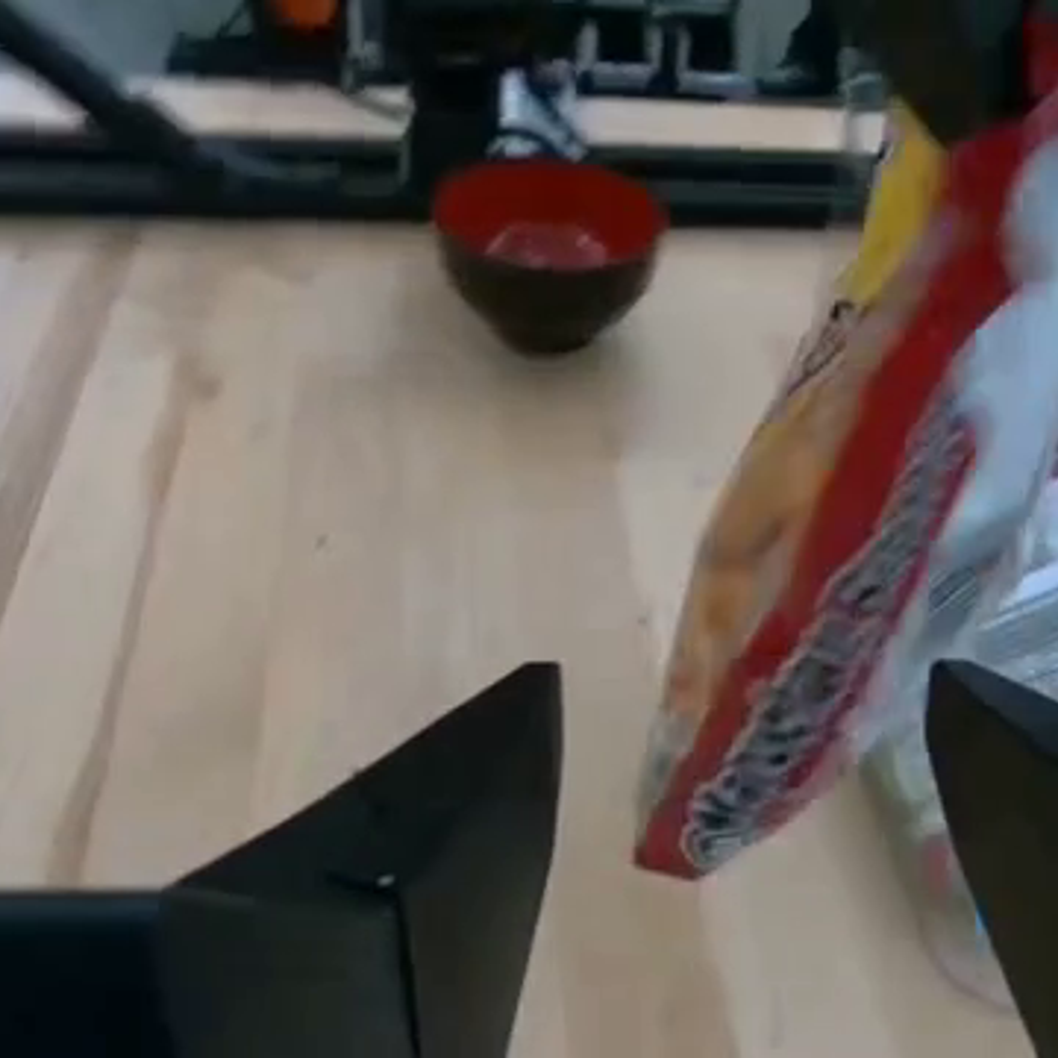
Input: Image-space vertical direction needed to move the packet at pixel <897, 451> onto the bowl at pixel <551, 224>: up or down?
Output: up
Input: Is the bowl at pixel <551, 224> too wide for gripper fingers that max out at 0.06 m? Yes or no?
Output: Yes.
Input: In this image, would the packet at pixel <897, 451> be right or left of the bowl at pixel <551, 224>?
Output: right
Input: Tell me whether the bowl at pixel <551, 224> has to head closer to the camera or farther from the camera to reach the packet at pixel <897, 451>.
Output: closer
